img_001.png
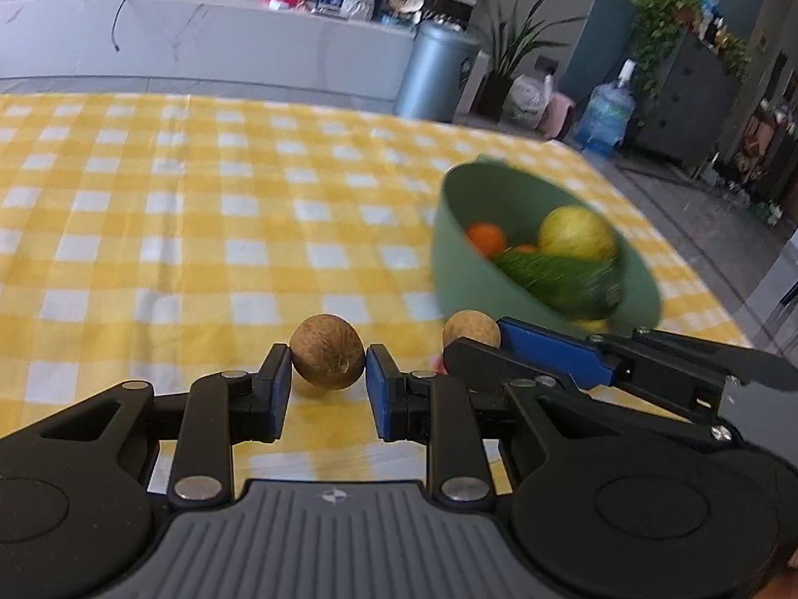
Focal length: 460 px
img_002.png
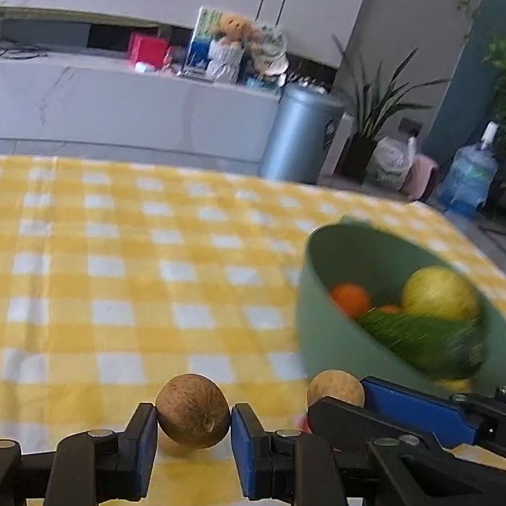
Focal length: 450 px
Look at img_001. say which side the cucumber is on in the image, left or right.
Right.

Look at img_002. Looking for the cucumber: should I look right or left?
Right.

